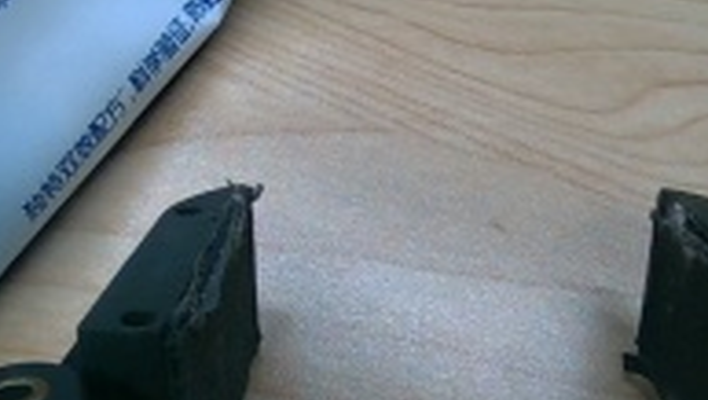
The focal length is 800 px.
Estimate the camera's range to the spot at pixel x=276, y=269. In centimeters, please. Round it. Format: JSON
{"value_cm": 12}
Would the spot at pixel x=665, y=361 be more than 20cm from the camera in this shot? Format: JSON
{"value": false}
From the viewpoint of this shot, is the spot at pixel x=247, y=1 under 8cm away? Format: JSON
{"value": false}
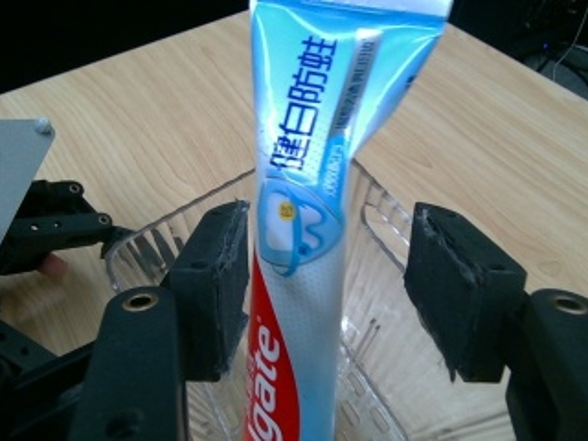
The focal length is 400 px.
Estimate the camera's range to the spot at pixel x=157, y=81. In centimeters, please. Round it. Format: JSON
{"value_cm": 35}
Would the spot at pixel x=247, y=59 be more than 70cm from the camera in this shot? Format: JSON
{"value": false}
From the viewpoint of this shot, is the toothpaste tube @ x=313, y=212 under 7cm away? Format: JSON
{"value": false}
